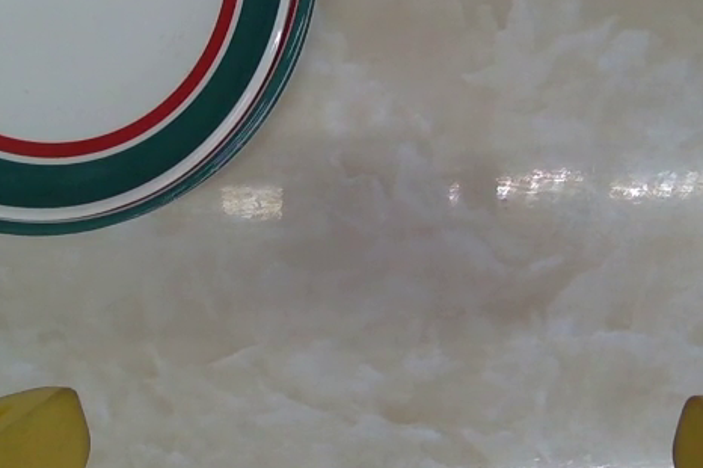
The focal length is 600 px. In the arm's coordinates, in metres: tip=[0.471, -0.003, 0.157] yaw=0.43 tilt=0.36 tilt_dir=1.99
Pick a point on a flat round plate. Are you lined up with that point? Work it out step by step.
Flat round plate: at (55, 20)
Where the gripper would land: (379, 258)
Error right in the image ≈ -0.121 m
Error up in the image ≈ 0.089 m
Image right, in the arm's axes = (cos(yaw), sin(yaw)) = (cos(0.43), sin(0.43)) = (0.909, 0.417)
Image up, in the arm's axes = (-sin(yaw), cos(yaw)) = (-0.417, 0.909)
Move = error right · image right + error up · image up = -0.121 · (0.909, 0.417) + 0.089 · (-0.417, 0.909) = (-0.147, 0.030) m
Goal = tip + move = (0.471, -0.003) + (-0.147, 0.030) = (0.324, 0.027) m
Length of the move = √((-0.147)² + 0.030²) = 0.150 m
Lined up (within 0.02 m)? 0.150 ≥ 0.02, so no
